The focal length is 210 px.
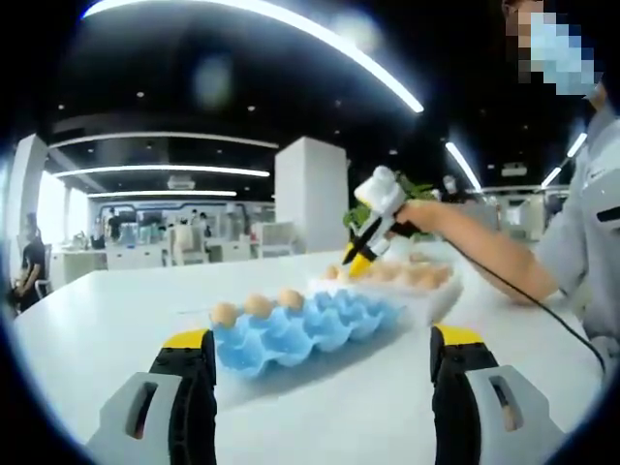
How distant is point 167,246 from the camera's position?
1.782 meters

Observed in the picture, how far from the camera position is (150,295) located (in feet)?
1.153

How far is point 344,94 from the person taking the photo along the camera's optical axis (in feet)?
8.143

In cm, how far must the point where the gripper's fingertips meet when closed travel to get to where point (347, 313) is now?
14.2

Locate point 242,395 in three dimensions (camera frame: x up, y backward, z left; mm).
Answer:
(-138, -130, 66)

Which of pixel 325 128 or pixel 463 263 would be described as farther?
pixel 325 128

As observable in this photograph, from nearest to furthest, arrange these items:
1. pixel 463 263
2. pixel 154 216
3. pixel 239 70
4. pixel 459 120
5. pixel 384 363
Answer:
pixel 384 363 → pixel 463 263 → pixel 239 70 → pixel 459 120 → pixel 154 216

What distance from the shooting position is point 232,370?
14.1 cm

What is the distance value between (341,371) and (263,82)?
3.009 metres

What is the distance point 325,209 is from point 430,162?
3.040 metres

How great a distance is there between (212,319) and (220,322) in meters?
0.012

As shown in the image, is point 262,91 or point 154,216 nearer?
point 262,91

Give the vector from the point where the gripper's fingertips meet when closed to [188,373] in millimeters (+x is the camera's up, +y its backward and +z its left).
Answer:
(-6, 67, 51)

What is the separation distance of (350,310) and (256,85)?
2.980m

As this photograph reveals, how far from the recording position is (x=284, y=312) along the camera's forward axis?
249 millimetres

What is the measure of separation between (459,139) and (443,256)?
393.6cm

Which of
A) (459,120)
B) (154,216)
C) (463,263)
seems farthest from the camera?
(154,216)

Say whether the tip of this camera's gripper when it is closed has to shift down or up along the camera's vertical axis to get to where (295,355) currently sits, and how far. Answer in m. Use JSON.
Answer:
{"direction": "down", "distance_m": 0.060}

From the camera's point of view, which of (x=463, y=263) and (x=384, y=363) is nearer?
(x=384, y=363)

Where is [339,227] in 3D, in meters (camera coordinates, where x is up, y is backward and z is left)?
(0.167, -3.749, -0.365)

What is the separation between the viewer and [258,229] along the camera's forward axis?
8.924 ft

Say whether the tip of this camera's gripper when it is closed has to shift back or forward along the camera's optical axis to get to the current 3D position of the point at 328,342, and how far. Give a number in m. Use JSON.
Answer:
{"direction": "forward", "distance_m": 0.067}

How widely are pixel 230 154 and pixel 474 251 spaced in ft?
15.008

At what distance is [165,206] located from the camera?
175.88 inches

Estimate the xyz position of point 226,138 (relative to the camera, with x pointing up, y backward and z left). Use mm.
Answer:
(1808, -3210, 1716)

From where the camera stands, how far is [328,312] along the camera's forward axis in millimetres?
243

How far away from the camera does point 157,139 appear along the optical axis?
8.654 ft
